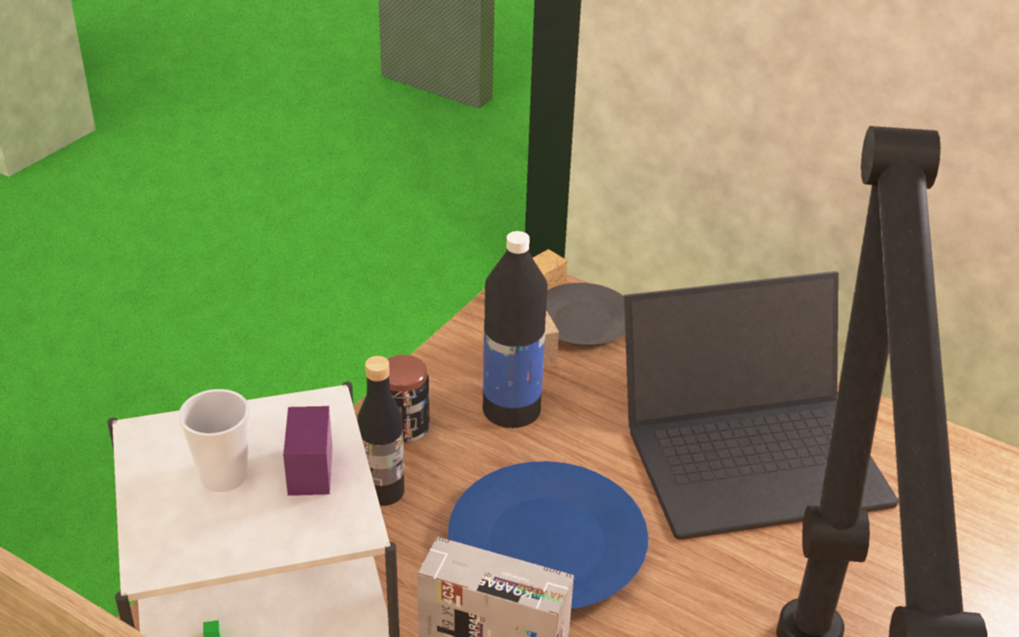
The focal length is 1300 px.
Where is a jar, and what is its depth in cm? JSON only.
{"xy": [411, 394], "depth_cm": 183.0}
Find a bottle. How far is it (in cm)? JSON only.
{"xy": [514, 337], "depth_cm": 181.4}
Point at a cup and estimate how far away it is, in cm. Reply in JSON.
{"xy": [218, 449], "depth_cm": 132.5}
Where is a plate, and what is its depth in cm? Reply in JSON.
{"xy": [586, 313], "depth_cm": 214.0}
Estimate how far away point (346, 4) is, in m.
5.081
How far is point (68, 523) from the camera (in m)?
2.886
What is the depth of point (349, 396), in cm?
149.8
